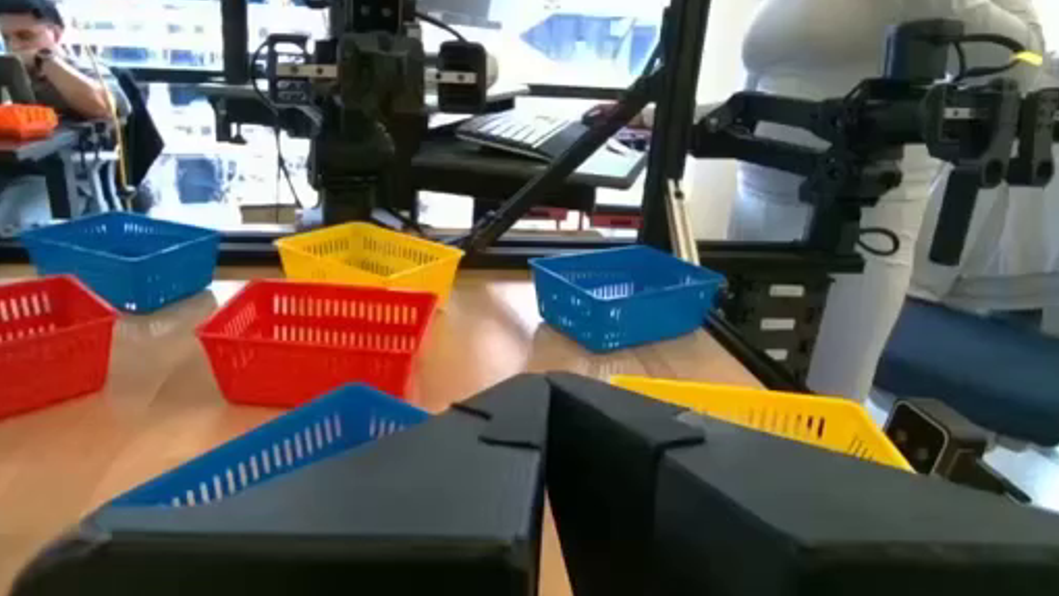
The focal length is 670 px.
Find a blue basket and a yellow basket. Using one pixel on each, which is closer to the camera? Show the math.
Blue basket: pixel (640, 310), depth ≈ 58.3 cm
Yellow basket: pixel (360, 241), depth ≈ 72.0 cm
Compare the depths: 58.3 < 72.0
Closer: blue basket
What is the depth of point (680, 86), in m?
0.725
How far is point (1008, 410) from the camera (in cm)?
111.5
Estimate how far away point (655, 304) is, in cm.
59.0
